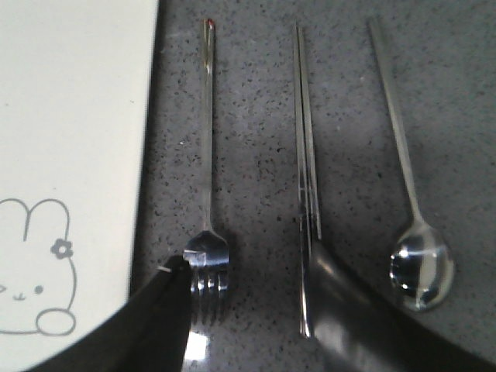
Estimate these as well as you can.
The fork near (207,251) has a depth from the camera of 207 mm.
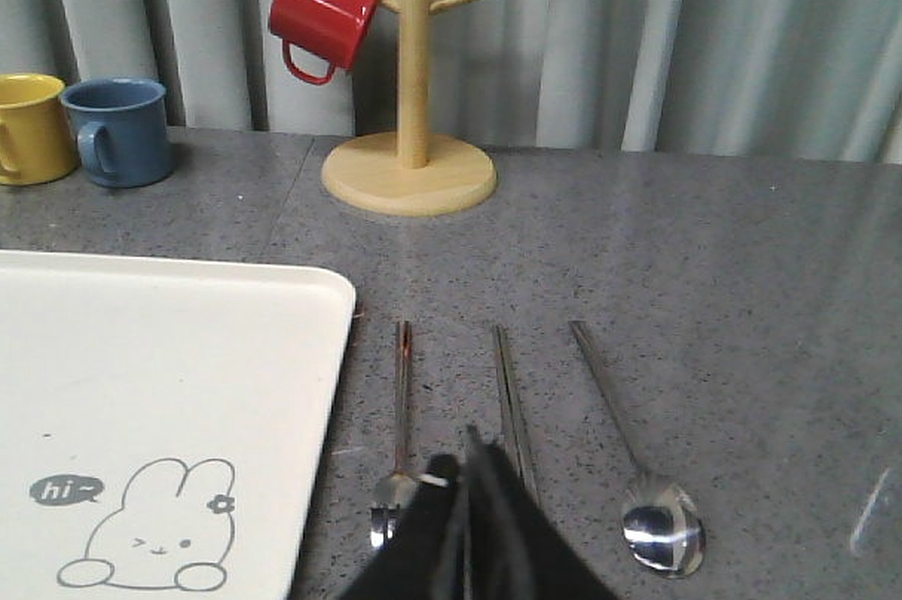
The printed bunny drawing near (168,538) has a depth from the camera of 317 mm.
